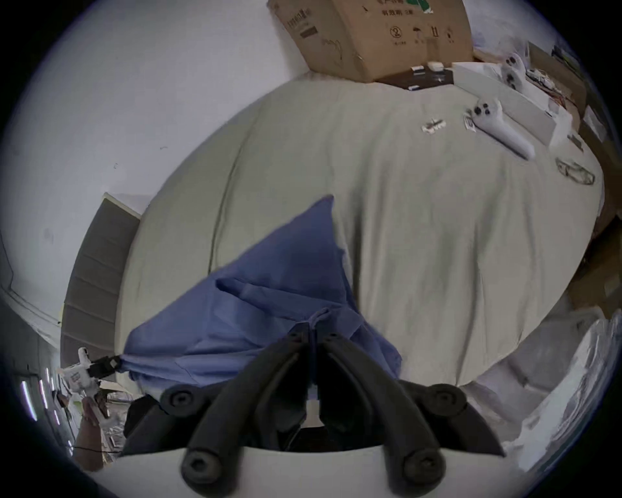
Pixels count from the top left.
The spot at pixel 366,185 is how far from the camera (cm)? Approx. 20.6 centimetres.
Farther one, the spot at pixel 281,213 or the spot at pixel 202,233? The spot at pixel 202,233.
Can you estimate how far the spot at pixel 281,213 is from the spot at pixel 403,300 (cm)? Approx. 18.3 centimetres.
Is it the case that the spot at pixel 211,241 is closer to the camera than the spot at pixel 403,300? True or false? False.
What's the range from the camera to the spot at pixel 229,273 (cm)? Approx. 23.9 centimetres.
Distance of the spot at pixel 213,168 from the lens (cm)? Approx. 47.5 centimetres.
